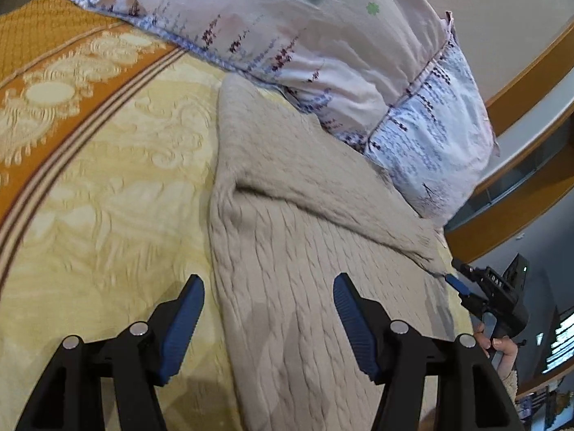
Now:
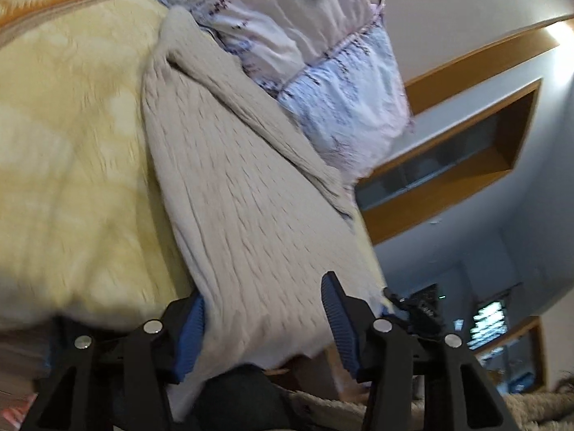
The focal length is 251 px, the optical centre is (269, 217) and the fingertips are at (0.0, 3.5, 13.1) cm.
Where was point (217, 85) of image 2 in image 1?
[302, 195]
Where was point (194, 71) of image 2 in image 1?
[271, 186]
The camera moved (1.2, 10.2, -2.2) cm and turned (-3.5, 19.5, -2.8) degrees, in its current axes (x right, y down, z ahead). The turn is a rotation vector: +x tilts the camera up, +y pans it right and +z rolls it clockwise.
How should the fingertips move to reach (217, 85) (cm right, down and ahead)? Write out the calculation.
Match in image 1: (302, 195)
Lens distortion: too large to triangulate
Estimated depth ~ 22.9 cm
Right of the camera ~ -5.4 cm
Down from the camera ~ -13.5 cm
From the fingertips = (right, down, depth) - fingertips = (-5.4, -13.5, 22.9) - (0.0, 3.5, 13.1) = (-5.4, -17.0, 9.8) cm
Between the fingers? no
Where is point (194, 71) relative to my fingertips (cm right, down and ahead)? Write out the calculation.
Match in image 1: (271, 186)
Lens distortion: too large to triangulate
Estimated depth ~ 20.0 cm
Right of the camera ~ -7.1 cm
Down from the camera ~ -13.7 cm
From the fingertips = (right, down, depth) - fingertips = (-7.1, -13.7, 20.0) - (0.0, 3.5, 13.1) = (-7.1, -17.2, 6.9) cm
Between the fingers? no
